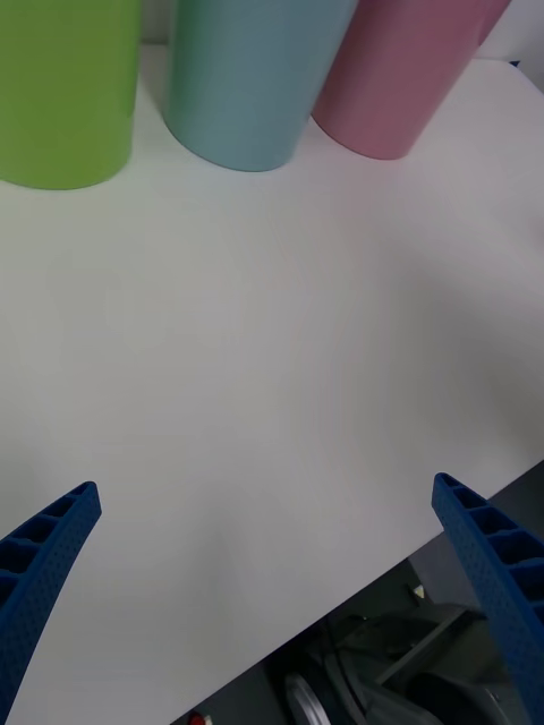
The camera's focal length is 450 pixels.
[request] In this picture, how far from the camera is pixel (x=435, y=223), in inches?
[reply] 20.5 in.
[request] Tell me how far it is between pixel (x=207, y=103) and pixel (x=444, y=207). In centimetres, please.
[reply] 30.9 cm.
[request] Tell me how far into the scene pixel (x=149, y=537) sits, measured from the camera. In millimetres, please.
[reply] 271 mm.
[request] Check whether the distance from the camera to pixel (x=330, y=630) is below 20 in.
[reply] No.
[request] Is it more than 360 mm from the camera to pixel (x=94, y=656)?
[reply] No.
